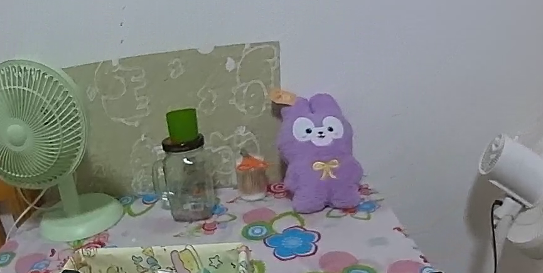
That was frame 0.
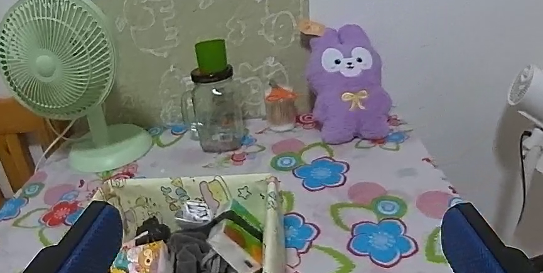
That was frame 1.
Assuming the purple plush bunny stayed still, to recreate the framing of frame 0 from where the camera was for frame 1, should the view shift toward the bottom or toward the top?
Toward the top.
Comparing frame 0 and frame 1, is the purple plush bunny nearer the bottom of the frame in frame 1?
No.
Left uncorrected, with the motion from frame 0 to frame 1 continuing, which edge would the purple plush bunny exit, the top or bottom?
Top.
